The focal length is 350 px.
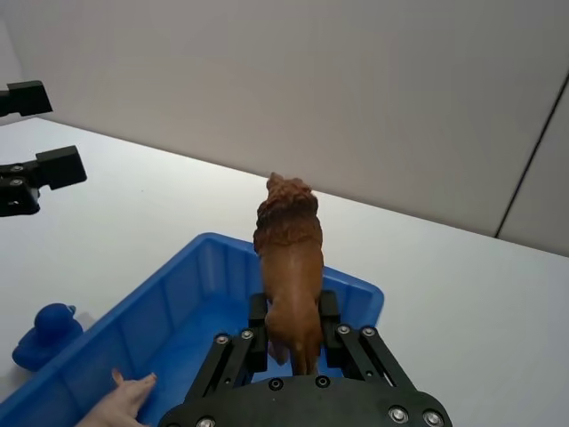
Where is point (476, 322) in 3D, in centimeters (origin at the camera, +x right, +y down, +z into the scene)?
(19.6, 11.0, 35.2)

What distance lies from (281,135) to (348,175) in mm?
122

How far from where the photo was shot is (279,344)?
147 millimetres

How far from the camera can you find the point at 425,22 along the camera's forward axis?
1.320 ft

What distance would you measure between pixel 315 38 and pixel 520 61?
24.2cm

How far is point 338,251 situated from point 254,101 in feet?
0.890

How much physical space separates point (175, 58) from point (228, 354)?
553 millimetres

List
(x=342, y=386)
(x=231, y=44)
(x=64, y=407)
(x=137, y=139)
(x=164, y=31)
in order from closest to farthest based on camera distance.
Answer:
(x=342, y=386) < (x=64, y=407) < (x=231, y=44) < (x=164, y=31) < (x=137, y=139)

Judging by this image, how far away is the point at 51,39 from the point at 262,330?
78.5cm

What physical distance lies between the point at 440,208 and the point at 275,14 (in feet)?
1.160

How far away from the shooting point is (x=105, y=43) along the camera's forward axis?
0.616 m

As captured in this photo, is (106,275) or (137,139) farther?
(137,139)

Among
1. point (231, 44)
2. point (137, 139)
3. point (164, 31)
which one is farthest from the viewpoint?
point (137, 139)

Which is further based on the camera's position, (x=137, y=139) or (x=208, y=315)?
(x=137, y=139)

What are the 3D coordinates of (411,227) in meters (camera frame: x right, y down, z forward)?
(0.179, 0.019, 0.487)

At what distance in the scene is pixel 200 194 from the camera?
0.537m

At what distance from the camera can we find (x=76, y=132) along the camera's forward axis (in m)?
0.715

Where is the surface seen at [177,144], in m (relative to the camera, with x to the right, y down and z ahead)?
(-0.198, -0.130, 0.657)

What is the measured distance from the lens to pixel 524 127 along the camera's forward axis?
407 millimetres

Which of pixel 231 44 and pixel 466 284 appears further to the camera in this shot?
pixel 231 44

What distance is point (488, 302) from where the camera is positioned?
37.5cm

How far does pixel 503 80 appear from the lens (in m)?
0.395

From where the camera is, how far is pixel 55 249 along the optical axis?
42.4 centimetres
